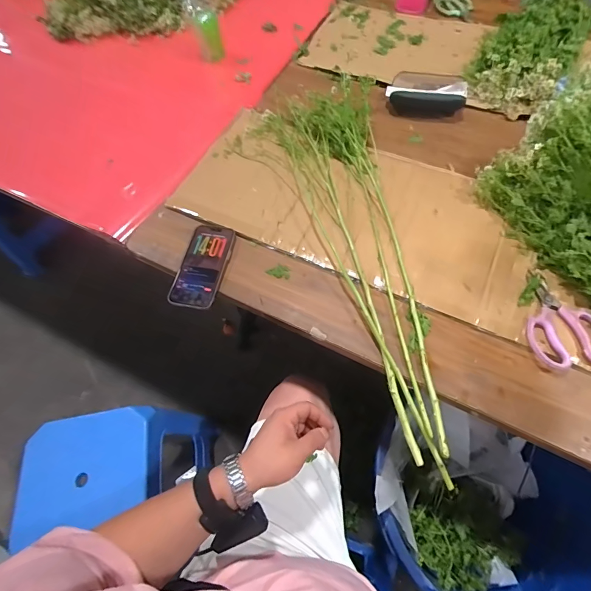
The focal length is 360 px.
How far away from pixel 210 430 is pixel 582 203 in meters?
1.138

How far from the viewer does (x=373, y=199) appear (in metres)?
0.682

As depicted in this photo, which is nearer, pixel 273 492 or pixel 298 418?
pixel 298 418

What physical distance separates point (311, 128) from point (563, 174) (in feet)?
1.488

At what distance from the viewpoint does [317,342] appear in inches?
22.75

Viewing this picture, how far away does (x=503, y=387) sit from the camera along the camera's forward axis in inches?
20.45

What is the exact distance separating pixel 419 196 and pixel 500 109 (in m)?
0.339

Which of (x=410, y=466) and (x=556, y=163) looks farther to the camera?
(x=410, y=466)

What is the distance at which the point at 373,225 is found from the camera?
654 mm

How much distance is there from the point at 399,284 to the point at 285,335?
73.7 cm

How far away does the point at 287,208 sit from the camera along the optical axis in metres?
0.689

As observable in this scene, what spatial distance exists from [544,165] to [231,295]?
0.553 metres

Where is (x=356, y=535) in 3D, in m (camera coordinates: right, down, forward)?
(0.183, 0.722, 1.094)

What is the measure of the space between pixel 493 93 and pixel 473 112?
0.164 feet

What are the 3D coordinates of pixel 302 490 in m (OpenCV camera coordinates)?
(0.012, 0.325, 0.605)

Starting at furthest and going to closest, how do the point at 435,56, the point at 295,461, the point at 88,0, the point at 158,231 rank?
the point at 88,0
the point at 435,56
the point at 158,231
the point at 295,461

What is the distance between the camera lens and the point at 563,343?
0.542 m

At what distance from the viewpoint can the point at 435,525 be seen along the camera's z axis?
819 mm

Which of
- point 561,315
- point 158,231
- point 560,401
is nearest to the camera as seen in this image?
point 560,401

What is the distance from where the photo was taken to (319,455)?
2.133ft

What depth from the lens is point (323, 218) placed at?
2.204 ft

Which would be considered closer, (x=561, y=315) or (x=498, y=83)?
(x=561, y=315)

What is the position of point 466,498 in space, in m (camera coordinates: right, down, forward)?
(0.388, 0.461, 0.829)
